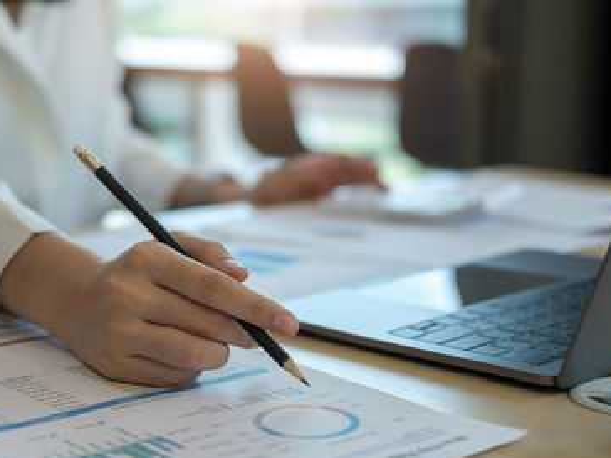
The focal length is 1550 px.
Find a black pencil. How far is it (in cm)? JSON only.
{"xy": [178, 247], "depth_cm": 86.5}
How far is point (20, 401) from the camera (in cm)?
82.0
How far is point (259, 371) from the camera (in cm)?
87.4
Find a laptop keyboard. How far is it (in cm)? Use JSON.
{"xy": [511, 326], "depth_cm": 93.2}
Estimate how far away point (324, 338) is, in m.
0.951
